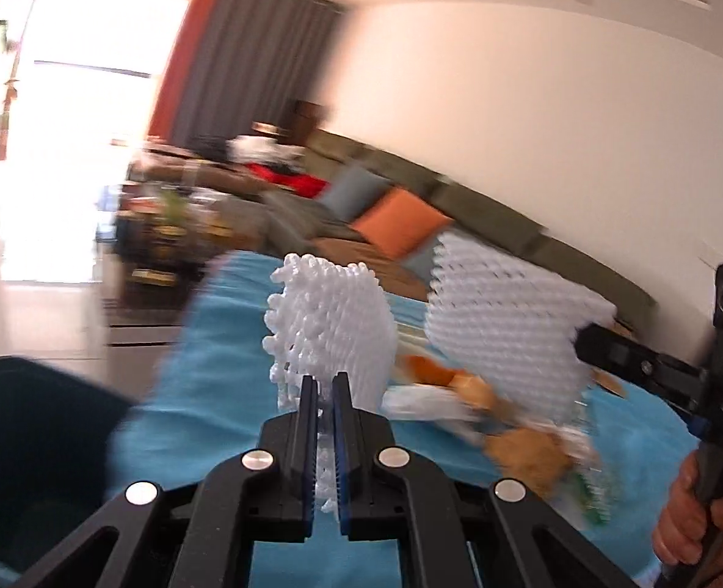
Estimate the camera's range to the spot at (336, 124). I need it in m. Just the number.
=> 3.086
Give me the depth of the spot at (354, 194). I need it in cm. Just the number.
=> 223.3
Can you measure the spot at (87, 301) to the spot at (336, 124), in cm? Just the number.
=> 255.9
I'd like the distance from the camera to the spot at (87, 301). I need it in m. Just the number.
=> 1.244
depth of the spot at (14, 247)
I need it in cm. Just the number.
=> 126.0
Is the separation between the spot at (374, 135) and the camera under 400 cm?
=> Yes
